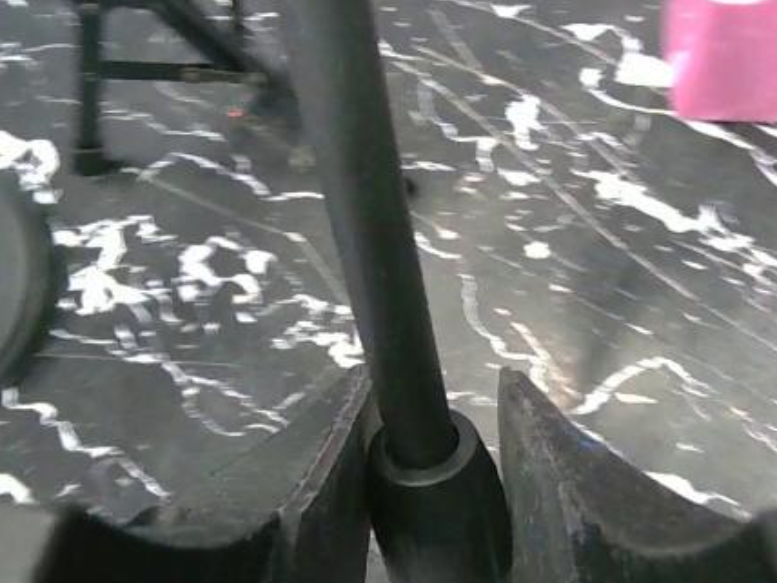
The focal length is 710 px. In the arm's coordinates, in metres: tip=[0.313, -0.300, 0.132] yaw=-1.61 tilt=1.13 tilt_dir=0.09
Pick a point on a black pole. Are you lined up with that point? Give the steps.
Black pole: pixel (362, 200)
Going straight down, the gripper lands at: (438, 383)
Gap right in the image ≈ 0.006 m, after correcting for the viewing angle (in raw pixels, the point is left of the landing spot)
Gap up in the image ≈ 0.016 m
Image right, in the arm's axes = (cos(yaw), sin(yaw)) = (cos(-1.61), sin(-1.61)) = (-0.039, -0.999)
Image up, in the arm's axes = (-sin(yaw), cos(yaw)) = (0.999, -0.039)
Move = gap right × image right + gap up × image up = 0.006 × (-0.039, -0.999) + 0.016 × (0.999, -0.039) = (0.016, -0.007) m
Goal = tip + move = (0.313, -0.300) + (0.016, -0.007) = (0.329, -0.307) m
Distance to move = √(0.016² + (-0.007)²) = 0.017 m
Lined up (within 0.02 m)? 0.017 < 0.02, so yes
